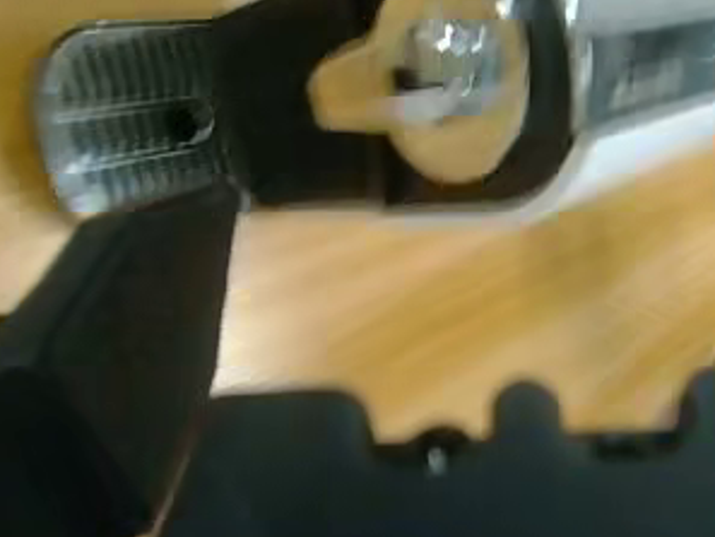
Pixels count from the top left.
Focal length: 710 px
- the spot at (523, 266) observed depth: 50.1 cm
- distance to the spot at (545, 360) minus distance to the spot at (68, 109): 23.3 cm
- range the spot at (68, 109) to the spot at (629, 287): 46.6 cm
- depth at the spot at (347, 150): 28.3 cm
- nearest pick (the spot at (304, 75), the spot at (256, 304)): the spot at (304, 75)
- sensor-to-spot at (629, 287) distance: 59.7 cm
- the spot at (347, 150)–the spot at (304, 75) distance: 3.6 cm
